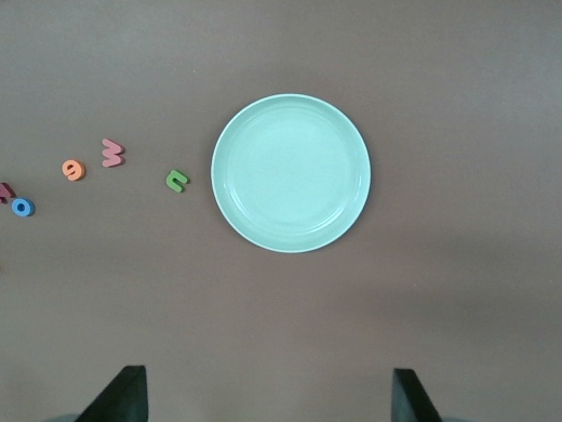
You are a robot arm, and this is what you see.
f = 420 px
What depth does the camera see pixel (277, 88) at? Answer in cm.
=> It's 52.7cm away.
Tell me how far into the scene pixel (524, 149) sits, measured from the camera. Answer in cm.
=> 51.7cm from the camera.
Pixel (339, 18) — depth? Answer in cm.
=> It's roughly 50.4cm from the lens.
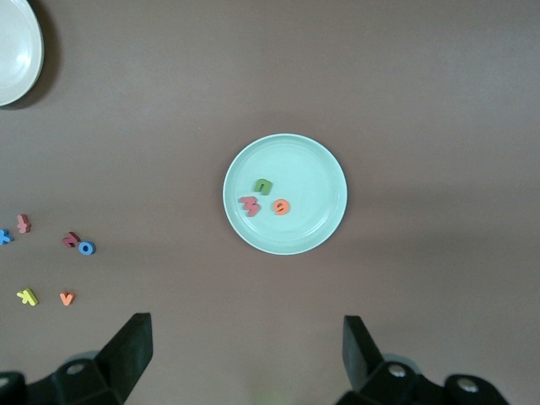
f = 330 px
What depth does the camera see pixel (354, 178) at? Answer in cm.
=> It's 53.7cm away.
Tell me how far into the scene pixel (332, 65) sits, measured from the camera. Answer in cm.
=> 49.9cm from the camera.
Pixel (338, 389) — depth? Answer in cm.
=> It's roughly 62.7cm from the lens.
